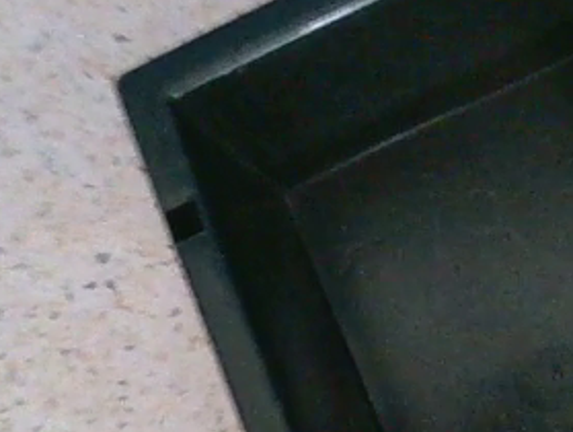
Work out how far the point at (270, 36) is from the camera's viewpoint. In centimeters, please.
16.4 centimeters

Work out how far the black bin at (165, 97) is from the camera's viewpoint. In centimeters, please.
16.8 centimeters

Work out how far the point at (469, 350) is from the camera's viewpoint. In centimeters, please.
21.2 centimeters

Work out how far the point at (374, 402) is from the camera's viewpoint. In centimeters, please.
21.7 centimeters

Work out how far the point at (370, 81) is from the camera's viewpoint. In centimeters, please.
19.1 centimeters

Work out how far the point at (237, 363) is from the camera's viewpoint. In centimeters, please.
15.2 centimeters

